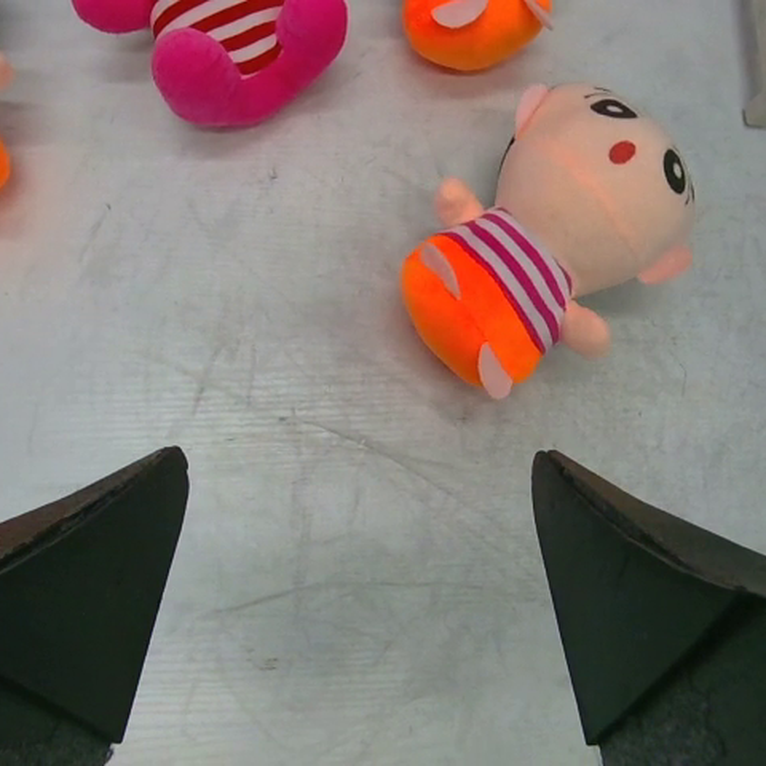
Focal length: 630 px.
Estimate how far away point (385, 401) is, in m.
0.359
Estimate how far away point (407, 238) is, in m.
0.376
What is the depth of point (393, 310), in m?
0.368
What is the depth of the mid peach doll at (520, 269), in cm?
30.6
